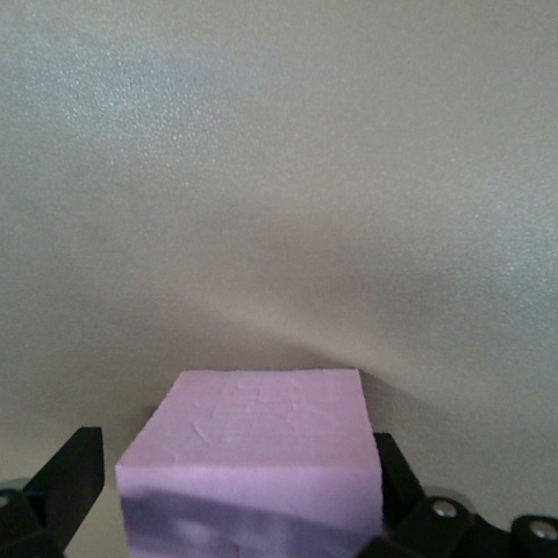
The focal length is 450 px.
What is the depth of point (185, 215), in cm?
15.4
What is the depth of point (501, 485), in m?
0.16
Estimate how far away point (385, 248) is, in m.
0.15
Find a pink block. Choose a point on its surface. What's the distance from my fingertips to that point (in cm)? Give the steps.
Where the fingertips would meet: pixel (235, 454), depth ≈ 16.4 cm
Pink block: pixel (251, 464), depth ≈ 10.2 cm
Forward = object depth − fingertip depth = 10.2 − 16.4 = -6.2 cm
Right of the fingertips ≈ 0.7 cm
Down from the fingertips ≈ -2.1 cm
Distance = √(forward² + right² + down²) = √((-6.2)² + 0.7² + (-2.1)²) = 6.6 cm
